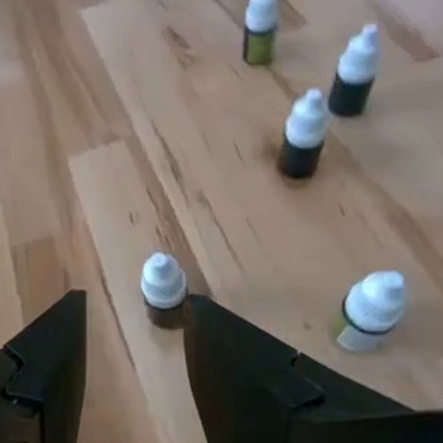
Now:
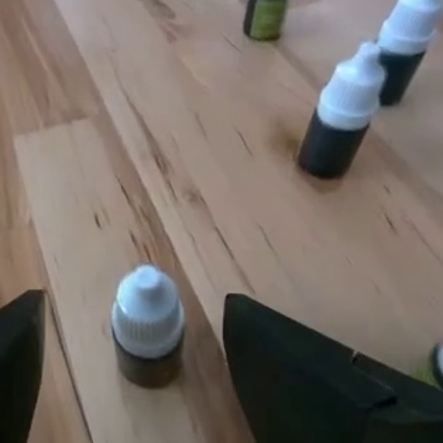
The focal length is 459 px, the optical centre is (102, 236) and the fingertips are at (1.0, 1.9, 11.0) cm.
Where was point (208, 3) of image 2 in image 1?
[216, 34]
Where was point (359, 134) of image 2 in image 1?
[316, 150]
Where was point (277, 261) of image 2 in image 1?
[259, 244]
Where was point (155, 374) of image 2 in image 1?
[170, 319]
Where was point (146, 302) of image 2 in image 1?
[160, 275]
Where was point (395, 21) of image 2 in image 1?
[347, 61]
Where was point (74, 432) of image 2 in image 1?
[121, 359]
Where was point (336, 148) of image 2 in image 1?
[302, 159]
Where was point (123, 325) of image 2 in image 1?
[147, 288]
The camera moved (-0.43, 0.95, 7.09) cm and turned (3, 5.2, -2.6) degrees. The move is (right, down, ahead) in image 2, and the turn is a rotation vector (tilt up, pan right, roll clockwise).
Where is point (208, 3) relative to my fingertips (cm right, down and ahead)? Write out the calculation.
Match in image 1: (216, 34)
Lens distortion: small
With the camera's turn undone = (216, 34) rotated by (-3, -5.2, 2.6) degrees = (179, 70)
Disparity in y = 70 − 3 = 67 px
Pixels from centre = 70 − 236 = -166 px
Depth = (focal length × move down − pixels from centre × move ahead) ÷ disparity = (459 × 0.95 − (-166) × 7.09) ÷ 67 = (436.05 − (-1176.94)) ÷ 67 = 1612.99 ÷ 67 = 24.1 cm
Right of the camera = (x − centre x) × depth ÷ focal length = (208 − 102) × 24.1 ÷ 459 = 5.6 cm
Down from the camera = (y − centre y) × depth ÷ focal length = (3 − 236) × 24.1 ÷ 459 = -12.2 cm
Offset = (right, down, depth) − fingertips = (5.6, -12.2, 24.1) − (1.0, 1.9, 11.0) = (4.6, -14.1, 13.1) cm
Between the fingers? no
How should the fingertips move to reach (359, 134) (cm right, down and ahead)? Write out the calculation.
Match in image 1: (316, 150)
Lens distortion: small
With the camera's turn undone = (316, 150) rotated by (-3, -5.2, 2.6) degrees = (269, 186)
Disparity in x = 269 − 359 = -90 px
Pixels from centre = 269 − 102 = 167 px
Depth = (focal length × move right − pixels from centre × move ahead) ÷ disparity = (459 × (-0.43) − 167 × 7.09) ÷ (-90) = (-197.37 − 1184.03) ÷ (-90) = -1381.4 ÷ (-90) = 15.3 cm
Right of the camera = (x − centre x) × depth ÷ focal length = (359 − 102) × 15.3 ÷ 459 = 8.6 cm
Down from the camera = (y − centre y) × depth ÷ focal length = (134 − 236) × 15.3 ÷ 459 = -3.4 cm
Offset = (right, down, depth) − fingertips = (8.6, -3.4, 15.3) − (1.0, 1.9, 11.0) = (7.6, -5.3, 4.3) cm
Between the fingers? no
